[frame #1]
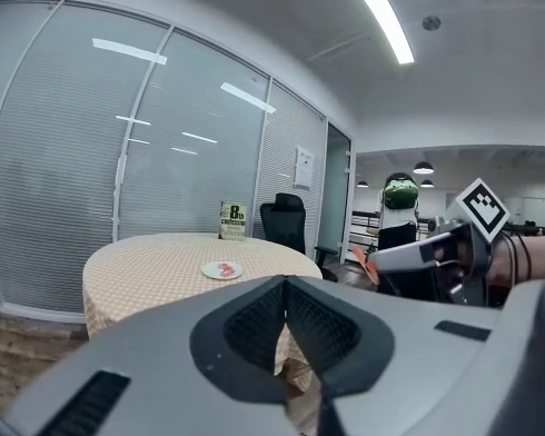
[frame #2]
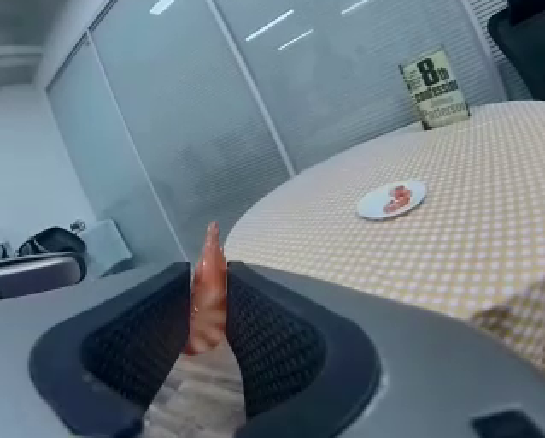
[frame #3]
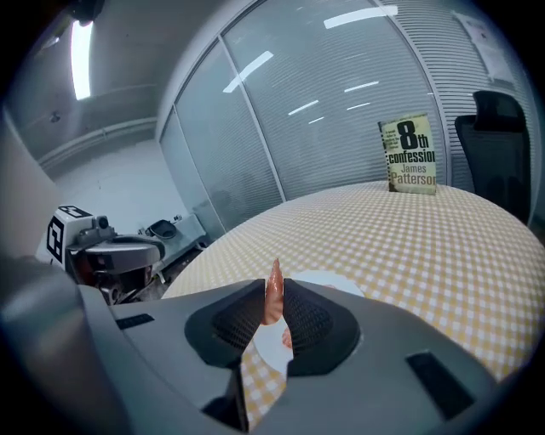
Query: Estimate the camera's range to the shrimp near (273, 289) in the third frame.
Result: About 105 mm from the camera.
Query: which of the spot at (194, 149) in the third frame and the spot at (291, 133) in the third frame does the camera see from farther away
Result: The spot at (194, 149) in the third frame, it's more distant.
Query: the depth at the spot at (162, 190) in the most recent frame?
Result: Looks like 1867 mm.
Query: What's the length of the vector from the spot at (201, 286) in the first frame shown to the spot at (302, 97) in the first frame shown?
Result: approx 2180 mm
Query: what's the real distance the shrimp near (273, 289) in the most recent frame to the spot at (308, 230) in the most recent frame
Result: About 273 mm, straight-line.
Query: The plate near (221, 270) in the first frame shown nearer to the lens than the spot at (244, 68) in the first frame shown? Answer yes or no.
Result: yes
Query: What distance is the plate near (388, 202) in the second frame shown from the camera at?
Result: I'd say 563 mm.
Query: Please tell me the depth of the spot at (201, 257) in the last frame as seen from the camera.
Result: That's 433 mm.
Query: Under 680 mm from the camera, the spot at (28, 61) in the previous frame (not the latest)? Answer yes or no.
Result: no
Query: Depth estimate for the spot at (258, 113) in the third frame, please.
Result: About 755 mm from the camera.
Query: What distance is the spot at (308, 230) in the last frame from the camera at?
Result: Estimated at 358 mm.
